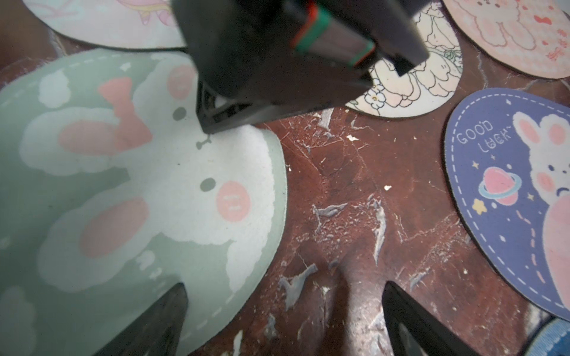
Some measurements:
Input: After a left-right mirror of this image, would the part of the Good Luck coaster at (508,184) sit in the right or left half?
Output: left
Input: If the flower-outline coaster at (410,79) were pushed sideways toward the image's nearest edge, would it go right or left?
Output: right
Input: A puck slides from the green coaster at (138,190) horizontally toward the right border of the image. Will it go over the image's central vertical line?
Output: yes
